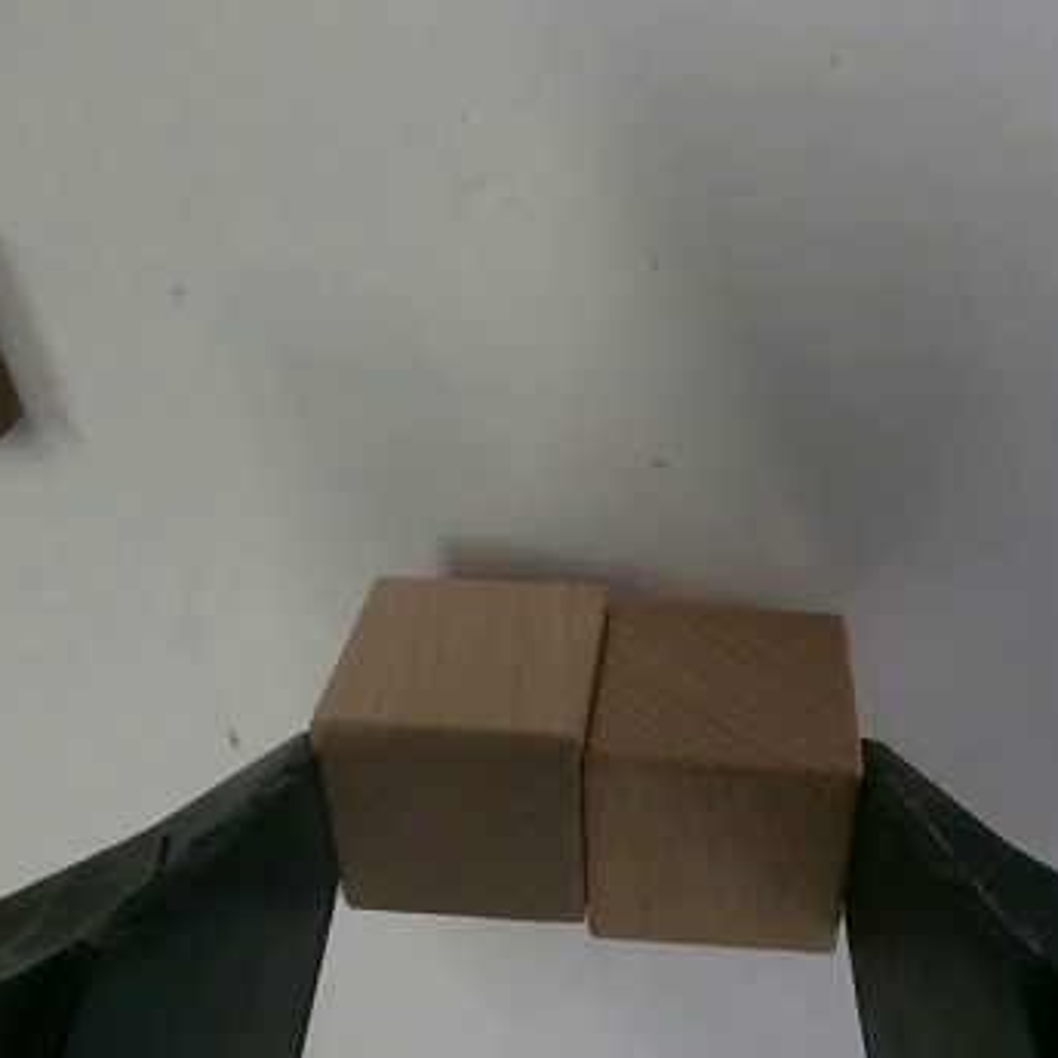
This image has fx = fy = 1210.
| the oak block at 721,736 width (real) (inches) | 1.2 |
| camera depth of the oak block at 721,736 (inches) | 5.3 |
